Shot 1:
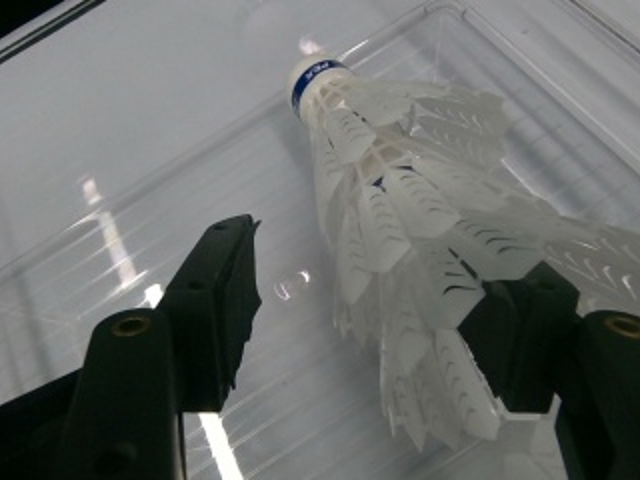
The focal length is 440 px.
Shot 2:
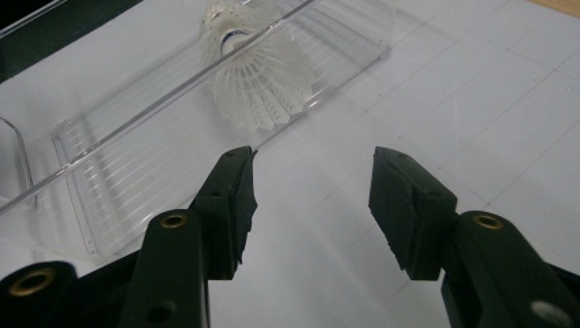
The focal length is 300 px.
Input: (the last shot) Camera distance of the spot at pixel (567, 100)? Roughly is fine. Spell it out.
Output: Seventeen centimetres.
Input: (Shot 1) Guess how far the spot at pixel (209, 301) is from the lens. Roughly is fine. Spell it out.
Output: Seven centimetres.
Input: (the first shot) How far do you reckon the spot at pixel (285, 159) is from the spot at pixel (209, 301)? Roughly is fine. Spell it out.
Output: Eleven centimetres.
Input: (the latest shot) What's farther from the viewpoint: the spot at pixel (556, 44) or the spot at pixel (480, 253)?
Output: The spot at pixel (556, 44).
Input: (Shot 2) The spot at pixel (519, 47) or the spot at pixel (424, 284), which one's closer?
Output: The spot at pixel (424, 284).
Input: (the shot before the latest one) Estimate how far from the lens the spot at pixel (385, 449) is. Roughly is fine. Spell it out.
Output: Fourteen centimetres.
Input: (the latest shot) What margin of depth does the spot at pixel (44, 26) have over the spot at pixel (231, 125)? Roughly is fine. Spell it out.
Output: Thirteen centimetres.
